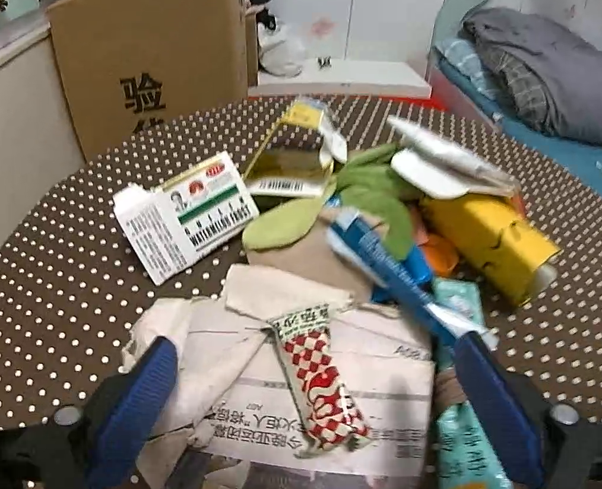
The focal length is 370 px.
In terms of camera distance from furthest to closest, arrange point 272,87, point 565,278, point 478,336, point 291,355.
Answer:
1. point 272,87
2. point 565,278
3. point 291,355
4. point 478,336

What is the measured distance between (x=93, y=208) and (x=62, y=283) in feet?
0.236

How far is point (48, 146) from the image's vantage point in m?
0.696

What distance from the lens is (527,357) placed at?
0.169 meters

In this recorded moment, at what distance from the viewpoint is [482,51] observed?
1.120m

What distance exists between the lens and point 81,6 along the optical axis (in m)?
0.557

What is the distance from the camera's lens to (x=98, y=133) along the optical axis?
0.810m

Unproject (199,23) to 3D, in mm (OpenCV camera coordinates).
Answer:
(-218, -464, 648)

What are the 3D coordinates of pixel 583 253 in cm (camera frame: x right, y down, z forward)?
(21.9, 0.8, 22.1)

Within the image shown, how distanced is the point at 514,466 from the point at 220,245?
0.194m

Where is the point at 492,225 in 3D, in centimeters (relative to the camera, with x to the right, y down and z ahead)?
(10.1, -1.0, 17.5)

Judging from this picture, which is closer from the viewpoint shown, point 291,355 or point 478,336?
point 478,336

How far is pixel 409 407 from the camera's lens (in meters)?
0.139

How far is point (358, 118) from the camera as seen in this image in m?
0.340

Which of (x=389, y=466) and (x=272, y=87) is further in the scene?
(x=272, y=87)

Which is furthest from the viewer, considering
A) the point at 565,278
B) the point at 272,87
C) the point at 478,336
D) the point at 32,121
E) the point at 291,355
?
the point at 272,87

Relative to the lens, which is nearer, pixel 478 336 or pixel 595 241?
pixel 478 336

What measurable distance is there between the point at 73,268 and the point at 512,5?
1817 mm

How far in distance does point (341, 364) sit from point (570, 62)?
131.0cm

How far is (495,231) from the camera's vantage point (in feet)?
0.565

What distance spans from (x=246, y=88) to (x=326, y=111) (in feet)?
2.894

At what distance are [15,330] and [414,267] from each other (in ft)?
0.769

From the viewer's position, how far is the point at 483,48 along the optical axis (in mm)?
1113
